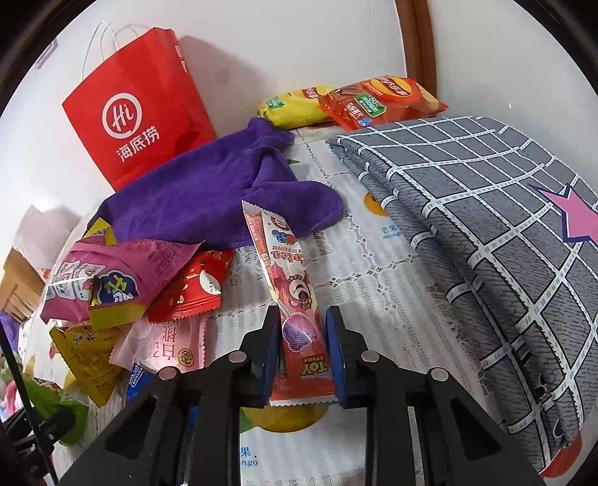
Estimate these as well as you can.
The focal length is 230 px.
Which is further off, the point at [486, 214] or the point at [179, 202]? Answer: the point at [179, 202]
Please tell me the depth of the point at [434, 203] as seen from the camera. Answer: 12.2 centimetres
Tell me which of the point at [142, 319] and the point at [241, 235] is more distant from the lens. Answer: the point at [241, 235]
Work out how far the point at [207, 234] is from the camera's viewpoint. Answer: 16.7 centimetres
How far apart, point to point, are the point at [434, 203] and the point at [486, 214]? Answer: 3.9 centimetres
